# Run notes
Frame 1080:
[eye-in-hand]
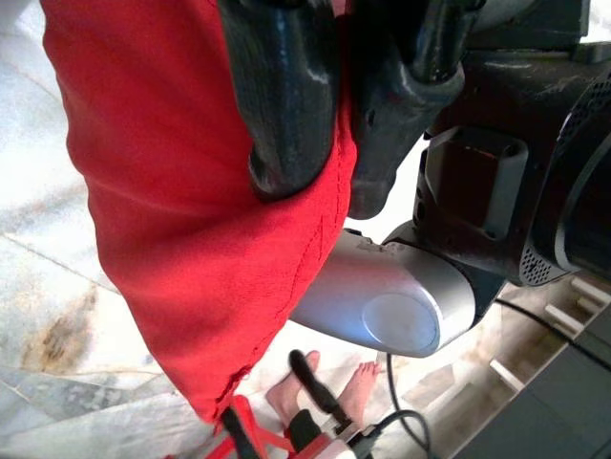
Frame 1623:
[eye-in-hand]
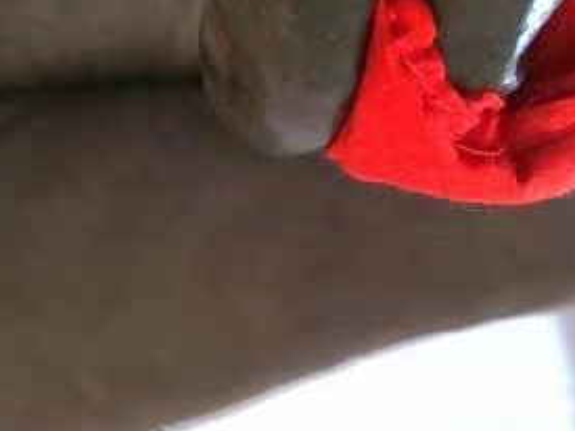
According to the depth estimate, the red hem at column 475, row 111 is 7.0 cm from the camera.
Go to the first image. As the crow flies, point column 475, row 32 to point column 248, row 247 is 19.5 cm.
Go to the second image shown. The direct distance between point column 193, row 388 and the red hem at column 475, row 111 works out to 45.4 cm.
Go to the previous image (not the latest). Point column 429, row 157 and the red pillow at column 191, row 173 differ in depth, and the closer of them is the red pillow at column 191, row 173.
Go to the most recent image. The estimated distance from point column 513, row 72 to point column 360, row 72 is 1.3 cm.
